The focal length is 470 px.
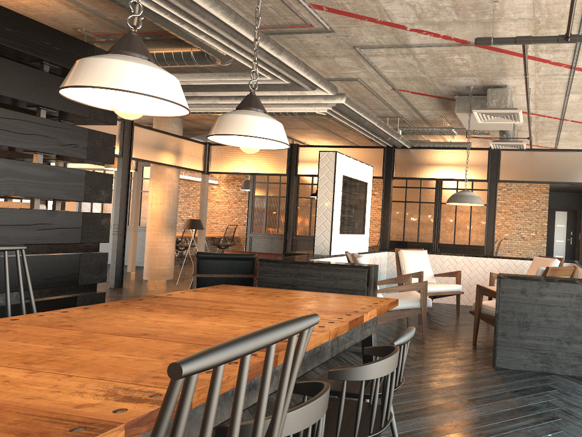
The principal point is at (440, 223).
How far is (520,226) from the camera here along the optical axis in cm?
1308

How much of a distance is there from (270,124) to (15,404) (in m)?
1.40

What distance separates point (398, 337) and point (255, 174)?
27.0ft

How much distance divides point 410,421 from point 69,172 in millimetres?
3778

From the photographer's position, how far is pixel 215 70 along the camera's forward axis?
6.06m

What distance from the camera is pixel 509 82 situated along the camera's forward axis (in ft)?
19.5

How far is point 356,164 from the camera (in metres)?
6.48

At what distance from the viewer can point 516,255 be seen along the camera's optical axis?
13077 millimetres

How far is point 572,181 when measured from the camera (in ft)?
27.0

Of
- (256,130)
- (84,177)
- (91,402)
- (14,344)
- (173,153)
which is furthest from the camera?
(173,153)

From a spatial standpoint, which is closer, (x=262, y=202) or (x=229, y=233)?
(x=262, y=202)

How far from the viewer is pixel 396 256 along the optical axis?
703cm

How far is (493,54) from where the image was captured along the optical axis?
5053mm

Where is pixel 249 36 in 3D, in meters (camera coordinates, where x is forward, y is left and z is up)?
(3.87, 1.58, 1.53)

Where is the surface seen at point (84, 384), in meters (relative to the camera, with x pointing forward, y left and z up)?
(1.12, 0.84, -0.38)

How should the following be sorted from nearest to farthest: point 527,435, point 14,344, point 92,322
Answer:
point 14,344 < point 92,322 < point 527,435

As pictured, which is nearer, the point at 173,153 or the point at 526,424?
the point at 526,424

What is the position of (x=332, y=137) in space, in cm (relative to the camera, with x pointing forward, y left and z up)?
(1033, 237, 186)

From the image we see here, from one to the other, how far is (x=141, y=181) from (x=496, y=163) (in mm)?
8508

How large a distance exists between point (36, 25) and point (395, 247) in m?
6.82

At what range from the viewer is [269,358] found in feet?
2.45

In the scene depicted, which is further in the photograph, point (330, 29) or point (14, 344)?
point (330, 29)

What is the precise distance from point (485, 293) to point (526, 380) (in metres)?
1.27
